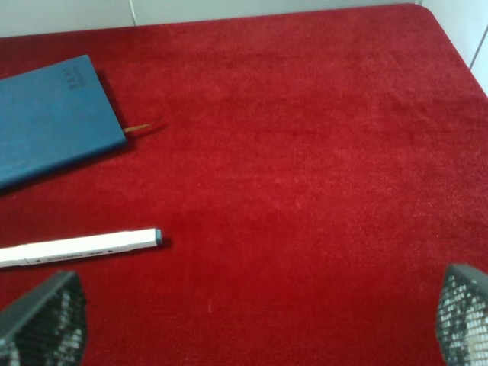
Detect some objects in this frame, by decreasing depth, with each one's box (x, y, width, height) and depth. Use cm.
1. blue notebook: [0, 56, 127, 133]; 51.0 cm
2. white marker pen: [0, 229, 162, 39]; 40.6 cm

